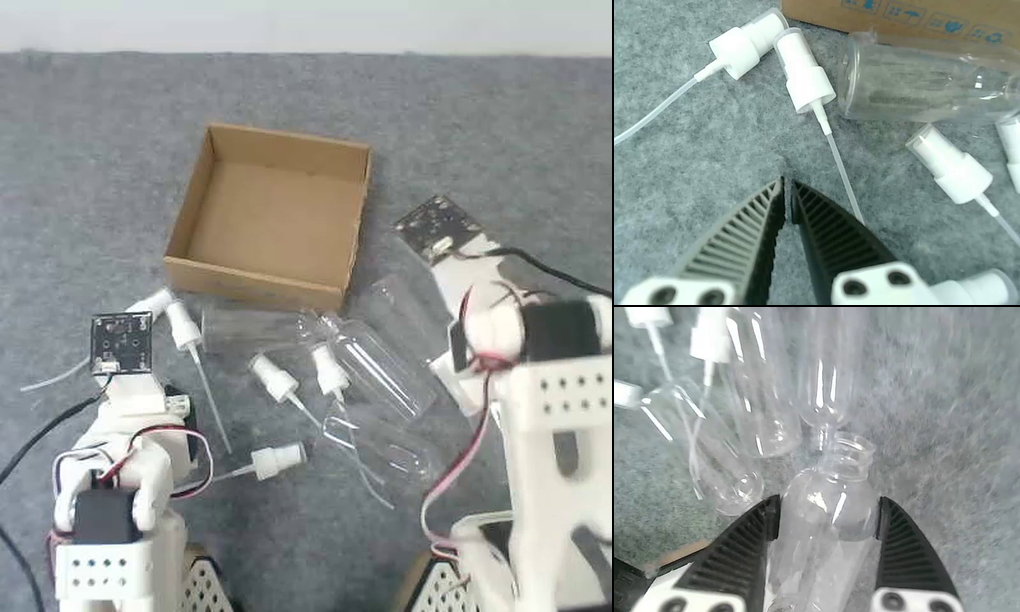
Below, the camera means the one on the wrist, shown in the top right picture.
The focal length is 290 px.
Question: Please tell me the depth of the cardboard box at x=899, y=14 as seen from the camera.
A) 3.0in
B) 5.4in
Answer: B) 5.4in

Question: How far does the camera sit from the dip tube at x=652, y=117?
A) 3.3in
B) 5.8in
Answer: B) 5.8in

Question: Which is closer to the camera if you compare the spot at x=882, y=278 and the spot at x=702, y=47?
A) the spot at x=882, y=278
B) the spot at x=702, y=47
Answer: A) the spot at x=882, y=278

